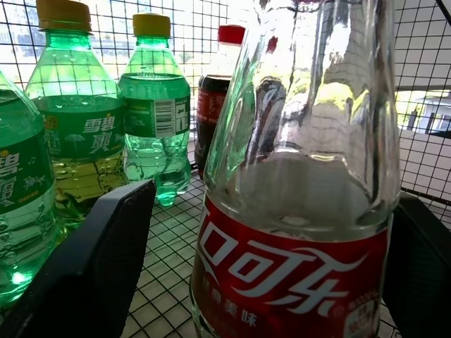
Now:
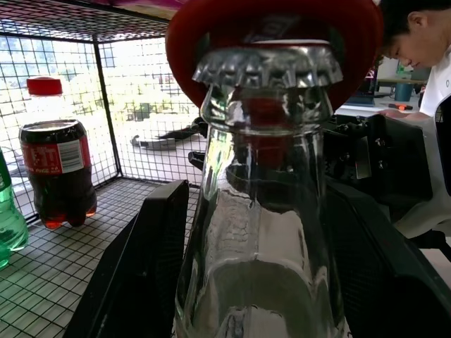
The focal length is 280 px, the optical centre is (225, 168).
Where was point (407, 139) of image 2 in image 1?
out of view
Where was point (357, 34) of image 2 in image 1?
out of view
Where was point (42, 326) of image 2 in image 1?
hidden
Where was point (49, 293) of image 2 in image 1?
hidden
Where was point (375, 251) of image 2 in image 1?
on the gripper
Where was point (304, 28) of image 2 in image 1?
out of view
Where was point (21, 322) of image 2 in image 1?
hidden
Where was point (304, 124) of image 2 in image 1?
out of view
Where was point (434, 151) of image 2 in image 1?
out of view
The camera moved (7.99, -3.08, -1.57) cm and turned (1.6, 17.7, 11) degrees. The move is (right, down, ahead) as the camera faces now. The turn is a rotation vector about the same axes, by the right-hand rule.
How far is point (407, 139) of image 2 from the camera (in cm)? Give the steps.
Same point in image 1: out of view, so can't triangulate
Depth by eye ≈ 13.0 cm
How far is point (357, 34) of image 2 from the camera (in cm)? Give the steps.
Same point in image 1: out of view, so can't triangulate
Depth by eye ≈ 6.3 cm
